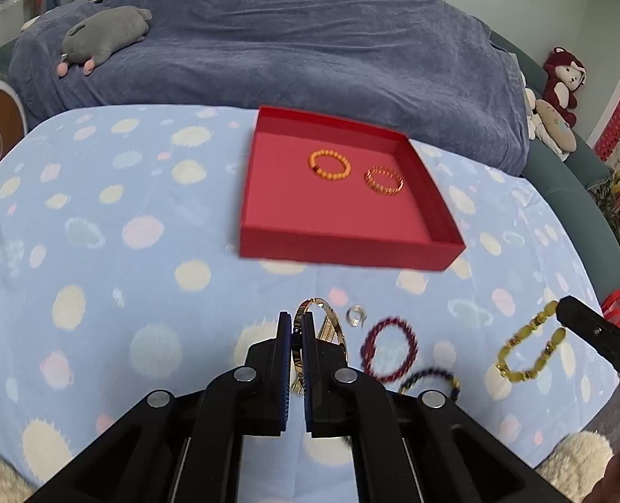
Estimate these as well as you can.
### Compute the depth of the spot at [160, 167] in camera coordinates.
A: 67 centimeters
B: 32 centimeters
B

### What is the Euclidean distance between the spot at [76, 229] and the spot at [160, 167]?
A: 25 centimeters
B: 8 centimeters
C: 14 centimeters
C

### Estimate the camera's range to the spot at [498, 152].
A: 97 centimeters
B: 175 centimeters
A

### The spot at [345, 24] is further than the spot at [76, 229] by how much?
A: 68 centimeters
B: 36 centimeters
A

### How far is the spot at [461, 297] from where the picture was taken?
A: 30 centimeters
B: 16 centimeters
A

### Estimate the true distance between the spot at [342, 138] and the spot at [461, 297].
A: 10 centimeters
B: 17 centimeters
C: 30 centimeters
C

### What is the depth value of the spot at [527, 145]?
A: 100 centimeters
B: 49 centimeters
A

### Compute the depth of the spot at [342, 138] in camera coordinates.
A: 73 centimeters
B: 42 centimeters
B

